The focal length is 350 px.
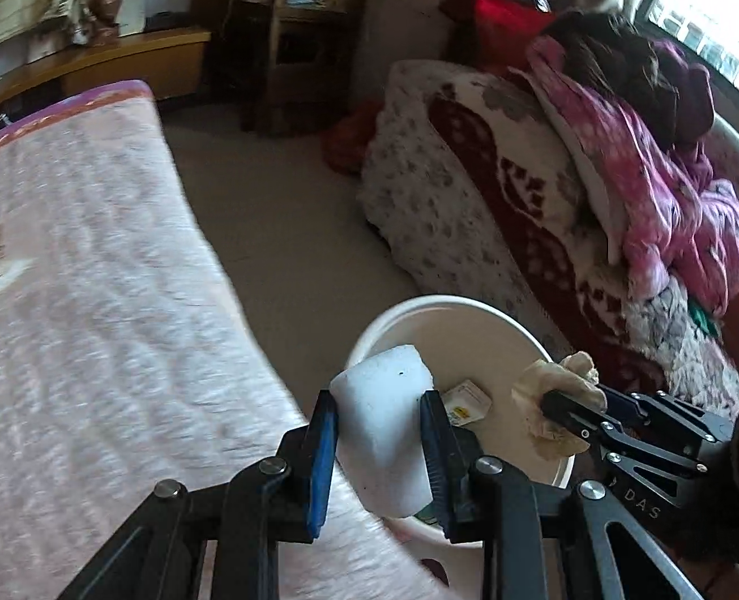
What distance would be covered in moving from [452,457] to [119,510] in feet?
0.538

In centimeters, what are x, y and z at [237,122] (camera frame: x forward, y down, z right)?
(121.3, -72.6, -53.7)

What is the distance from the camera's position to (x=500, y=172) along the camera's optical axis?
536mm

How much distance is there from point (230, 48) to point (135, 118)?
1168 mm

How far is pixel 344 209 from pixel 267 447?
3.037 ft

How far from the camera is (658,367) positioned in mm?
396

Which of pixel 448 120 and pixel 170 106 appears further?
pixel 170 106

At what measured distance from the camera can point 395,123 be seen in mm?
716

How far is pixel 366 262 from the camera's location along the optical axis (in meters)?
0.905

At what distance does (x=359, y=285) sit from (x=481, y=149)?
0.443 metres

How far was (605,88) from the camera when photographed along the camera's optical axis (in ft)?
1.383

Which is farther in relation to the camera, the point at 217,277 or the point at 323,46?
the point at 323,46

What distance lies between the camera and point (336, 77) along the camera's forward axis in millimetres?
1131

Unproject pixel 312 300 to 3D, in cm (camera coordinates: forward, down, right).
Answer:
(79.5, 0.0, -13.2)

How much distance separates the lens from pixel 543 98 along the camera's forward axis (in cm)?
49.9

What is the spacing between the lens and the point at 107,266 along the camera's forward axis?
19.7cm

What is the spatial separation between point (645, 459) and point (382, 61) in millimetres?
1475

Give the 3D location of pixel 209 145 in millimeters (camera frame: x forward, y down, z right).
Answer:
(1074, -561, -575)

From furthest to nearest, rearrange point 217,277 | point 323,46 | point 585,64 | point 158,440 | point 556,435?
point 323,46
point 585,64
point 217,277
point 556,435
point 158,440

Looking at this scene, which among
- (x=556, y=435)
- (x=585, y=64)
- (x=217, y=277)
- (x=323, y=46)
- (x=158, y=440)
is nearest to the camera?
(x=158, y=440)

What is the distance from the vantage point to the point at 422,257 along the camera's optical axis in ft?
2.636

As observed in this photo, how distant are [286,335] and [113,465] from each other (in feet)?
1.956
